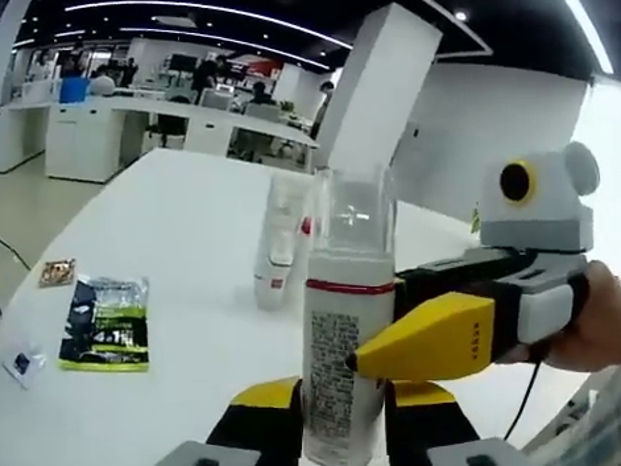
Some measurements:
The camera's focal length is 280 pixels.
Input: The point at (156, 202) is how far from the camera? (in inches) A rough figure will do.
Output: ~22 in.
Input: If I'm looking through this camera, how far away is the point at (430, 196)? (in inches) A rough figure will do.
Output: ~119 in.
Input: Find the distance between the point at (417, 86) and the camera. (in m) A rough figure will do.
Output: ~2.54 m.
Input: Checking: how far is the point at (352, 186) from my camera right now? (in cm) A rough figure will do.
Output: ~9 cm.
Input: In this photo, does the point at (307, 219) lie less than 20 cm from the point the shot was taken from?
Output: No.
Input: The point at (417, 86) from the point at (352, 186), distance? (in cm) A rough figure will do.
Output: ~311 cm.
